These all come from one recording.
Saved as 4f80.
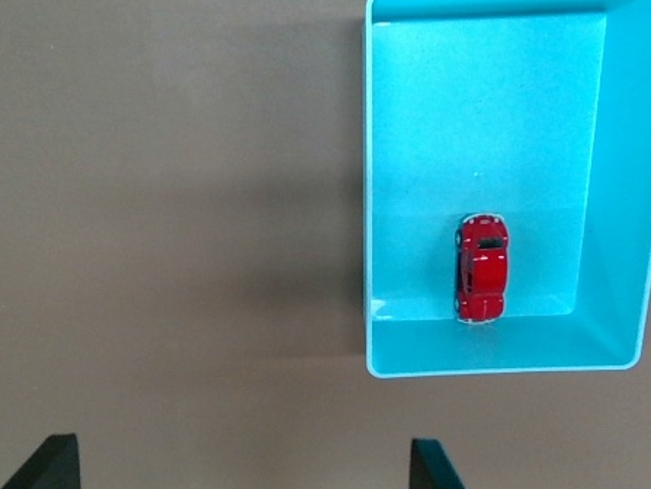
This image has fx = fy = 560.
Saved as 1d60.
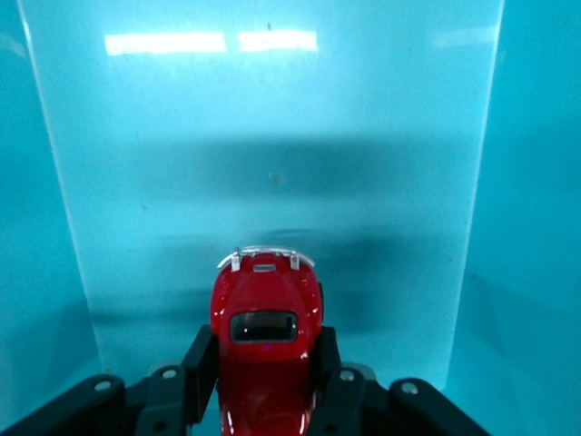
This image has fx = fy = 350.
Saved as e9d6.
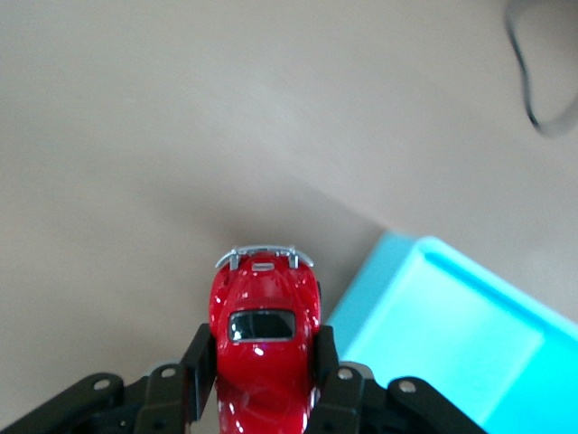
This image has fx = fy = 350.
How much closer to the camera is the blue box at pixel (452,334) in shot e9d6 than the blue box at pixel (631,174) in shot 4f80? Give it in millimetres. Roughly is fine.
120
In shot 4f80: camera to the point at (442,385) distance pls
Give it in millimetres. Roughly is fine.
620
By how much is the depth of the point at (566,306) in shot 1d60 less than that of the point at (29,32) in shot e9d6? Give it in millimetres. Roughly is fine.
182
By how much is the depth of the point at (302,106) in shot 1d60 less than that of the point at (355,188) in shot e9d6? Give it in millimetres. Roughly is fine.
182
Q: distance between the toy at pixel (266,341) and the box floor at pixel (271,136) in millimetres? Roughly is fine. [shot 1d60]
103
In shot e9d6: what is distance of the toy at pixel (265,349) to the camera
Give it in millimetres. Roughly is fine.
122
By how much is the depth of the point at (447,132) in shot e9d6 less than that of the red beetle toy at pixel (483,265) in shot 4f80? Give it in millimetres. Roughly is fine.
190
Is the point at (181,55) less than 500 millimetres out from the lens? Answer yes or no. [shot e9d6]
yes
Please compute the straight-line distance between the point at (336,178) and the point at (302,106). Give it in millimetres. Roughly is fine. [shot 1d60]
41
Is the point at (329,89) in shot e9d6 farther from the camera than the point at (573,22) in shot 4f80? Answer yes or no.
no
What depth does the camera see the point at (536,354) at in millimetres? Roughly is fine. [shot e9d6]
388
